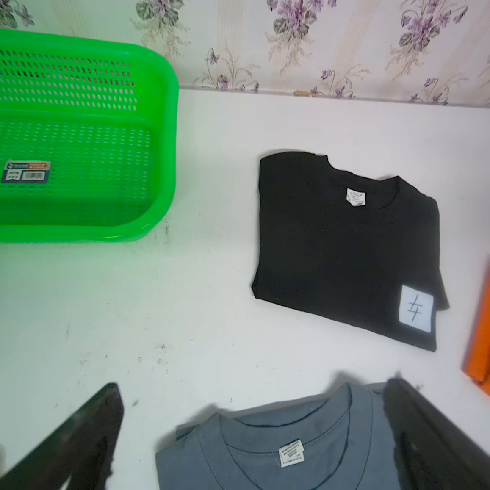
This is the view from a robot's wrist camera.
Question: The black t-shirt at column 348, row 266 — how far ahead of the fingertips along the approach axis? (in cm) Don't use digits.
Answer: twenty-eight centimetres

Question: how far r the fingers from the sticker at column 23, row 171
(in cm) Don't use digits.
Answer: forty-five centimetres

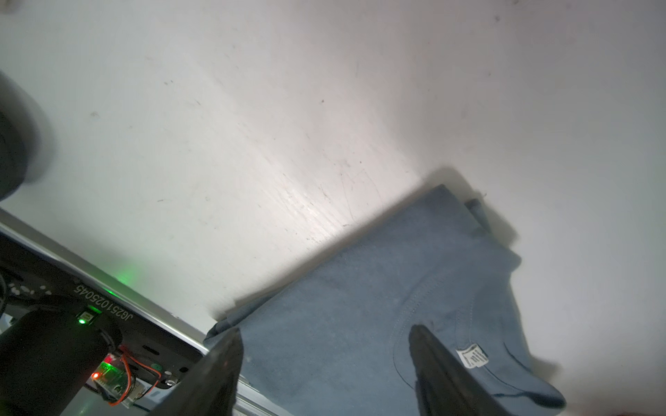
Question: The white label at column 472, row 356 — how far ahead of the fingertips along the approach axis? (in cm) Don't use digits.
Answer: five centimetres

